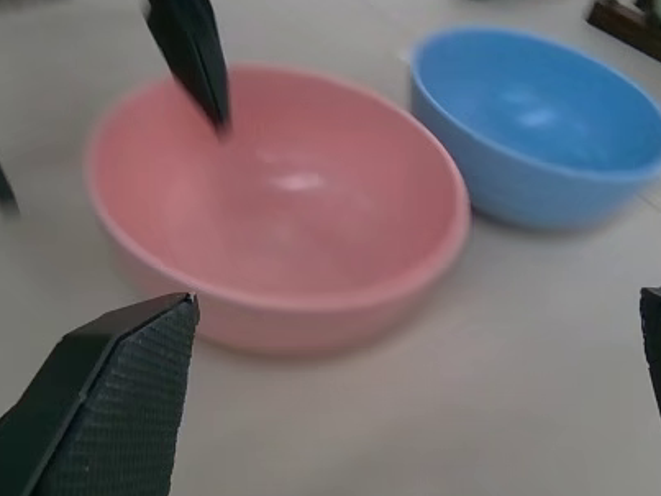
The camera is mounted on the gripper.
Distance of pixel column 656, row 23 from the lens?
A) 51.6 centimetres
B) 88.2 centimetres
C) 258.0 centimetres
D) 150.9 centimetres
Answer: A)
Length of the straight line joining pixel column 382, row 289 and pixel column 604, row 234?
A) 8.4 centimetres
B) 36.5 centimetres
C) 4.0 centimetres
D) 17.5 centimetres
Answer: D)
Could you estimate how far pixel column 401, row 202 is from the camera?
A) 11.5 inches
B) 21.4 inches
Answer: A)
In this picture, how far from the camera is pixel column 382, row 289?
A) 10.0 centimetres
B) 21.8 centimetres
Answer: B)
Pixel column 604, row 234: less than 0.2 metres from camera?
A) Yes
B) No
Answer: B)
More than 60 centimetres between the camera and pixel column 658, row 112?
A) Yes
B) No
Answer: B)
